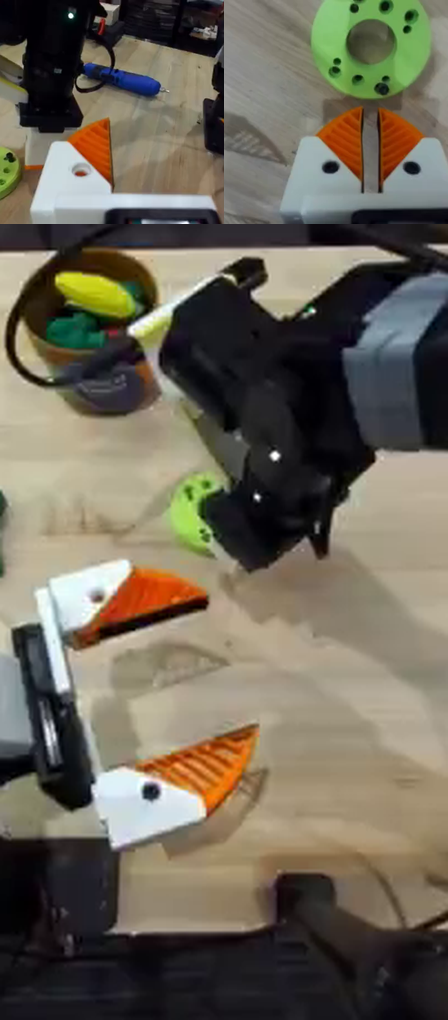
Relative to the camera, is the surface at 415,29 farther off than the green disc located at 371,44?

no

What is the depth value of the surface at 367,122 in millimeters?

217 millimetres

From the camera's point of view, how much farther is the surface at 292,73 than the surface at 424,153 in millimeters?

66 millimetres

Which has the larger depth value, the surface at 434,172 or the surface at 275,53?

the surface at 275,53

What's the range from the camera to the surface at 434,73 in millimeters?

188 millimetres

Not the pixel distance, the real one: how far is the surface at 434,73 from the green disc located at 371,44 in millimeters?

60 millimetres

